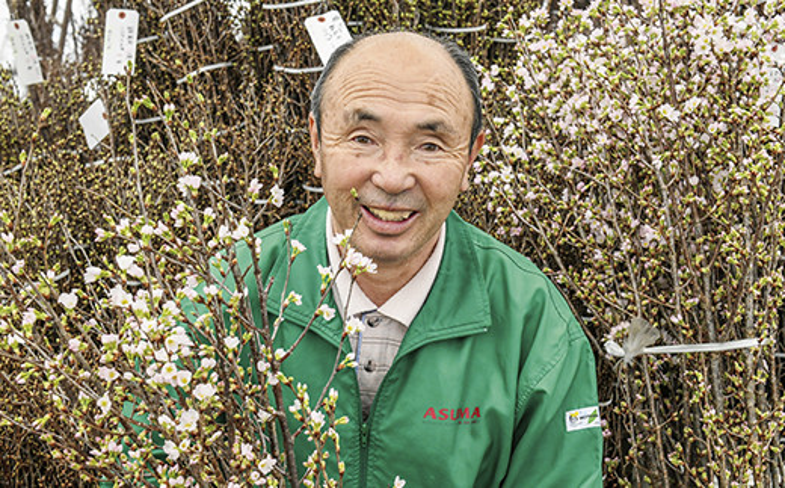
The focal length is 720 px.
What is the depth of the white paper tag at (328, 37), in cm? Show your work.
Edges: (306, 18), (327, 63)
True size ≈ 20.4 cm
Apparent size = √((327 - 306)² + (63 - 18)²) = 50 px
Depth = focal length · true size / apparent size = 720 · 20.4 / 50 = 293.8 cm
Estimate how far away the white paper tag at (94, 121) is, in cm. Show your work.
Edges: (99, 98), (90, 149)
True size ≈ 22.4 cm
Apparent size = √((99 - 90)² + (149 - 98)²) = 52 px
Depth = focal length · true size / apparent size = 720 · 22.4 / 52 = 310.2 cm
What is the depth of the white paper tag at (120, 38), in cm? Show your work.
Edges: (123, 8), (117, 75)
True size ≈ 30.2 cm
Apparent size = √((123 - 117)² + (75 - 8)²) = 67 px
Depth = focal length · true size / apparent size = 720 · 30.2 / 67 = 324.5 cm
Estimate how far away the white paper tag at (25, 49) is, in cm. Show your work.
Edges: (15, 19), (32, 85)
True size ≈ 35.4 cm
Apparent size = √((32 - 15)² + (85 - 19)²) = 68 px
Depth = focal length · true size / apparent size = 720 · 35.4 / 68 = 374.8 cm
